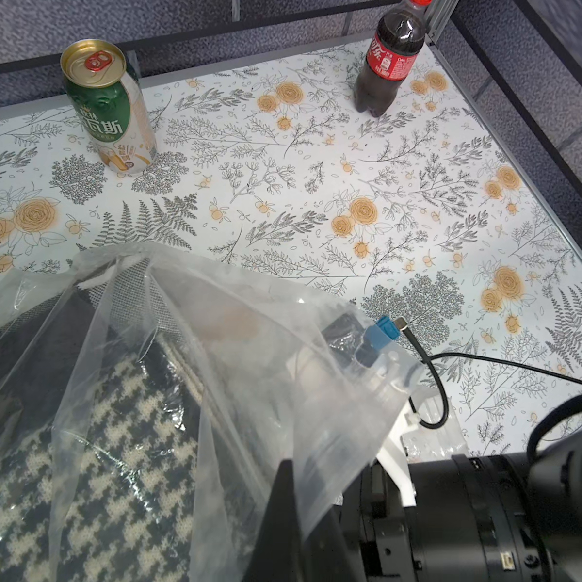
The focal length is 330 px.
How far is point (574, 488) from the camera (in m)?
0.110
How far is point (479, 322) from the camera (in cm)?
42.2
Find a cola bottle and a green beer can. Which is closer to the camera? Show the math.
Cola bottle: pixel (396, 45), depth: about 40.0 cm
Green beer can: pixel (102, 88), depth: about 28.8 cm
Compare the depths: 28.8 < 40.0
Closer to the camera: green beer can
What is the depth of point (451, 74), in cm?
59.0
